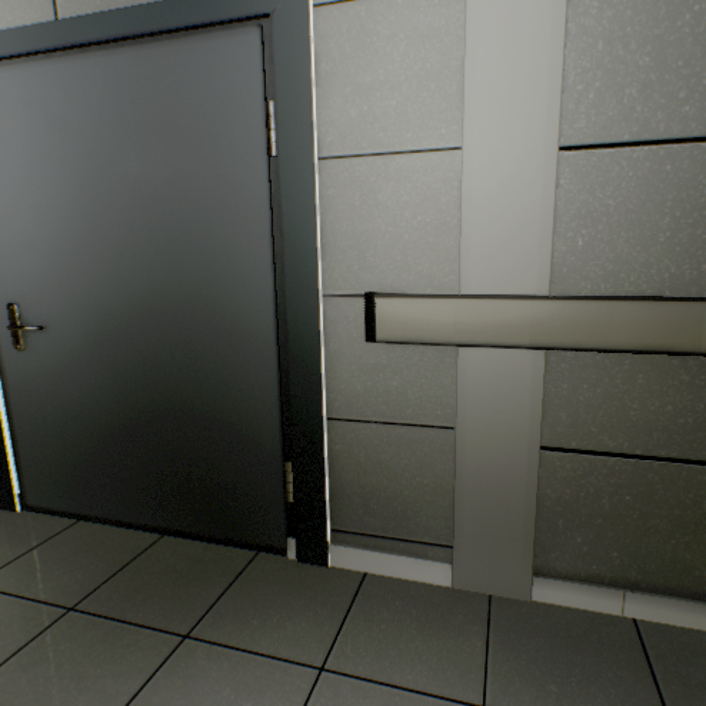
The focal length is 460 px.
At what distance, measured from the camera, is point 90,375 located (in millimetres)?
2171

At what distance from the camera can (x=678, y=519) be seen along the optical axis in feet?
4.88

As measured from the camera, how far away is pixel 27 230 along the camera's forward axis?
2.12 meters

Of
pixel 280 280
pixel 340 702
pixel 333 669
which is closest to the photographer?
pixel 340 702

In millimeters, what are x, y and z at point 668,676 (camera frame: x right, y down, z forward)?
(971, 994, 1350)

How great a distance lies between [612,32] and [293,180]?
1.09 metres

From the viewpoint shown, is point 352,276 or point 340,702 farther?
point 352,276

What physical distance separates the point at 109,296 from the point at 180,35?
3.50 feet

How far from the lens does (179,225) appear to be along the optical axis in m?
1.87

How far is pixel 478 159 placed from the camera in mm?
1454

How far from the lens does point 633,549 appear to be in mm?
1554

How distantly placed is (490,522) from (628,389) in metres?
0.68

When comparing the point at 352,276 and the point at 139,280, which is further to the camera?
the point at 139,280

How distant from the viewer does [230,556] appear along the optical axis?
2.05 meters

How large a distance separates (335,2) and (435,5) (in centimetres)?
34

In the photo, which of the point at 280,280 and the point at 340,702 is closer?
the point at 340,702

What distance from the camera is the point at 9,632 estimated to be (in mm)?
1688

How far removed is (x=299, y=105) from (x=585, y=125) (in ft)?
3.11

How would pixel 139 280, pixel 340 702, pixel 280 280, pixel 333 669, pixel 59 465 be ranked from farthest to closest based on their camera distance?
1. pixel 59 465
2. pixel 139 280
3. pixel 280 280
4. pixel 333 669
5. pixel 340 702

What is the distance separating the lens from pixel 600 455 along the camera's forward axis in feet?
5.02

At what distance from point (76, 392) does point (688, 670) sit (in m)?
2.60

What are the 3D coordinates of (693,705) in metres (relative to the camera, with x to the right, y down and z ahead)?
(0.98, 1.01, 1.26)

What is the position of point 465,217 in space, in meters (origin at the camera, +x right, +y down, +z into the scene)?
(0.38, -0.45, 1.50)
